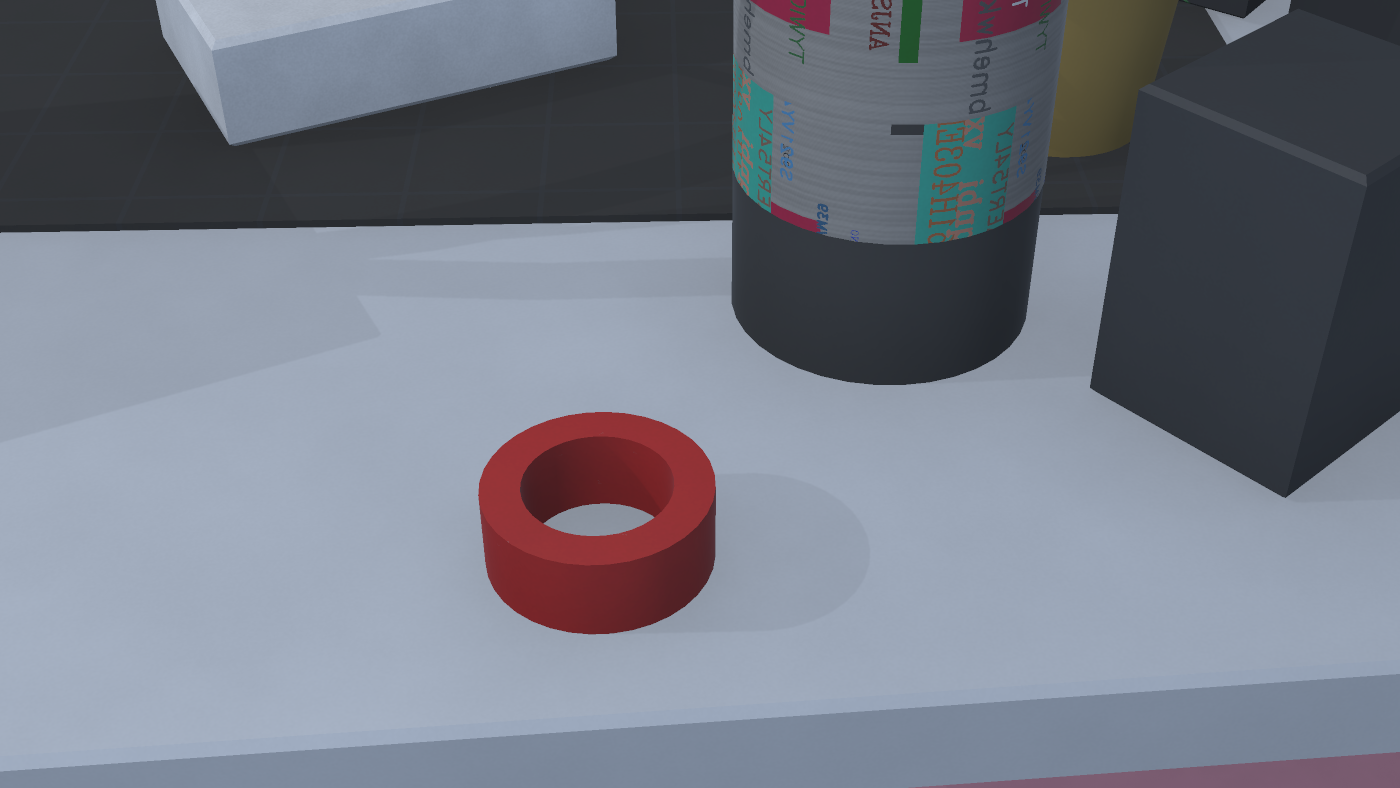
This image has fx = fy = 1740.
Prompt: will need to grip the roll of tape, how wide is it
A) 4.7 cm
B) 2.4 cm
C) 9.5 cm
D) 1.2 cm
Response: A

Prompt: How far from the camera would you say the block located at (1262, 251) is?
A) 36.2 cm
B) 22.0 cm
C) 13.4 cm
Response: A

